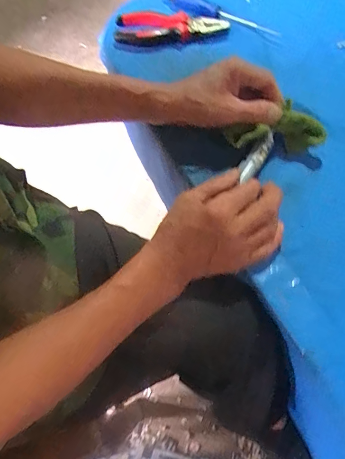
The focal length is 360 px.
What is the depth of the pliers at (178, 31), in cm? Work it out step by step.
Edges: (117, 28), (229, 28)
Actual size parallel to the image plane: about 16.4 cm
Apparent size = 229 - 117 = 112 px
Distance = focal length * actual size / apparent size = 360 * 16.4 / 112 = 52.7 cm
